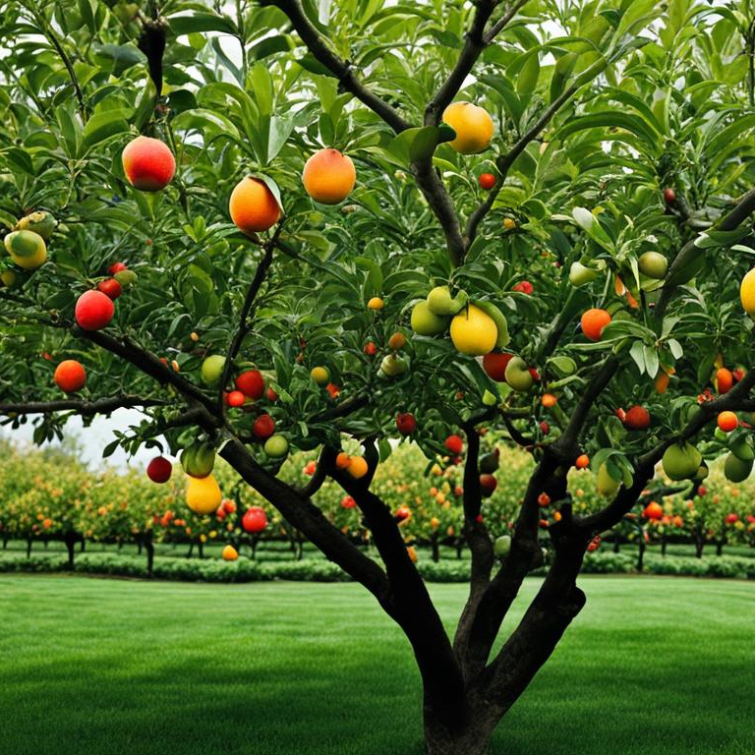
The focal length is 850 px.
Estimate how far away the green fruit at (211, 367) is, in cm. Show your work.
Edge pixels: (213, 354), (213, 384)
Physical span ≈ 12.5 cm
Span in the image = 384 − 354 = 30 px
Distance = focal length × physical span ÷ span in the image = 850 × 12.5 ÷ 30 = 354.2 cm
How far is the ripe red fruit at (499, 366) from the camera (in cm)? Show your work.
Edge pixels: (498, 351), (498, 382)
Physical span ≈ 11.4 cm
Span in the image = 382 − 351 = 31 px
Distance = focal length × physical span ÷ span in the image = 850 × 11.4 ÷ 31 = 312.6 cm
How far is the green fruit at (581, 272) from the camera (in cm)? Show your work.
Edge pixels: (568, 274), (597, 273)
Physical span ≈ 9.1 cm
Span in the image = √((597 − 568)² + (274 − 273)²) = 29 px
Distance = focal length × physical span ÷ span in the image = 850 × 9.1 ÷ 29 = 266.7 cm
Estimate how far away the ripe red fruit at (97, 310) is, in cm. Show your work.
Edge pixels: (94, 289), (94, 331)
Physical span ≈ 14.2 cm
Span in the image = 331 − 289 = 42 px
Distance = focal length × physical span ÷ span in the image = 850 × 14.2 ÷ 42 = 287.4 cm
